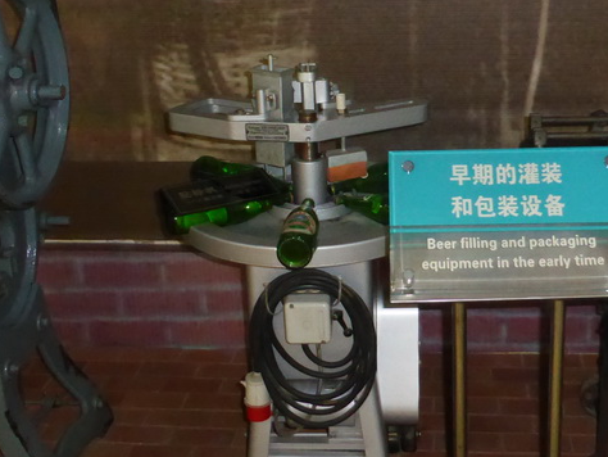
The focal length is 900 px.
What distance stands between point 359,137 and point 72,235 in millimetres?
1206

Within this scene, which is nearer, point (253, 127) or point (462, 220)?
point (462, 220)

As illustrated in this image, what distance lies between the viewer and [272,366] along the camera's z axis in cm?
240

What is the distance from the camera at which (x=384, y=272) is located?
10.9 ft

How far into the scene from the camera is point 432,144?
10.6 feet

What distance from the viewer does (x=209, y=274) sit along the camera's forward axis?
3.60 m

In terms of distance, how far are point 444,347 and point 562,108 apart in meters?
1.01

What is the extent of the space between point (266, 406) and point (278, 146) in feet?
2.24

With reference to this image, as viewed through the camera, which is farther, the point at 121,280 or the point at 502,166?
the point at 121,280

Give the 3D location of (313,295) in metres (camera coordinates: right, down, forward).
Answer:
(0.03, 0.17, 2.27)

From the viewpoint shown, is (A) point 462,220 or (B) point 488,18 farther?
(B) point 488,18

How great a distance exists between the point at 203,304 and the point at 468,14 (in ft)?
5.03

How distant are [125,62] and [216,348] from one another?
1190 millimetres

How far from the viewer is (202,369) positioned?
3549mm

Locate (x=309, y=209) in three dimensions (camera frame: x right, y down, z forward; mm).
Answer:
(16, -47, 2217)

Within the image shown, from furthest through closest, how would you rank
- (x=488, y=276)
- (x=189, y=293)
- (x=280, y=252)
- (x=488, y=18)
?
1. (x=189, y=293)
2. (x=488, y=18)
3. (x=280, y=252)
4. (x=488, y=276)

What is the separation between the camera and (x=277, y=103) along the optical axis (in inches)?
88.2

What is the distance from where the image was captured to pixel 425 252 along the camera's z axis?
5.82 ft

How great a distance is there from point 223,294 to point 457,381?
1.86 meters

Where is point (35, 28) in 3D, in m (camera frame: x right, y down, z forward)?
(-0.79, -0.59, 2.66)

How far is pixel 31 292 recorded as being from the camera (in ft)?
9.31

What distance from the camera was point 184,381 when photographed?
3.47m

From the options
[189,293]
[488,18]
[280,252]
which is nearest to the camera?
[280,252]
